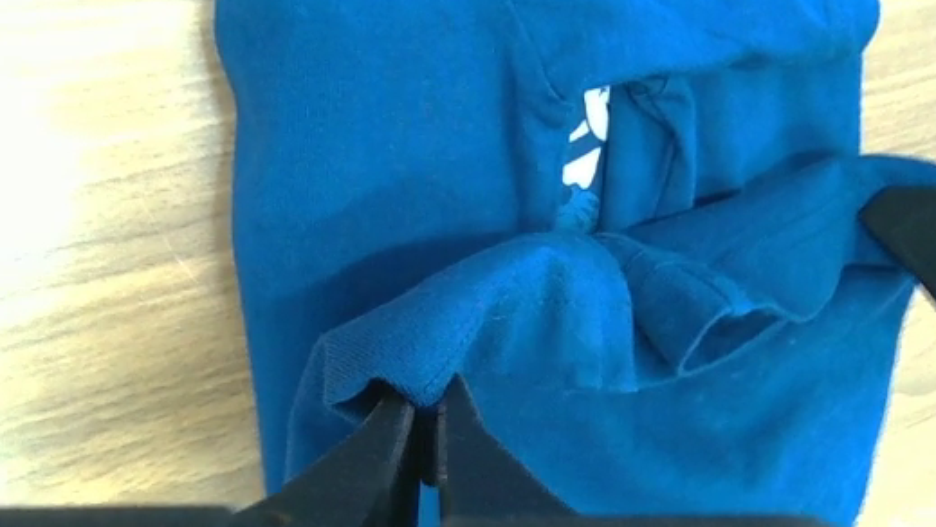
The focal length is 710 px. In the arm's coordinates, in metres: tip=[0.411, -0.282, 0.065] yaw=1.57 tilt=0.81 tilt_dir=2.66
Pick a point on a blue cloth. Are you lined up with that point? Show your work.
Blue cloth: pixel (673, 336)
Where the gripper would land if it went straight down: (360, 343)
Error right in the picture ~ 0.069 m
Error up in the picture ~ 0.003 m
Picture right, in the arm's axes = (cos(yaw), sin(yaw)) = (cos(1.57), sin(1.57)) = (0.001, 1.000)
Picture up, in the arm's axes = (-sin(yaw), cos(yaw)) = (-1.000, 0.001)
Move = error right * picture right + error up * picture up = 0.069 * (0.001, 1.000) + 0.003 * (-1.000, 0.001) = (-0.003, 0.069) m
Target = tip + move = (0.411, -0.282) + (-0.003, 0.069) = (0.408, -0.213) m
Length of the move = sqrt((-0.003)**2 + 0.069**2) = 0.069 m
Lined up (within 0.02 m)? 0.069 >= 0.02, so no
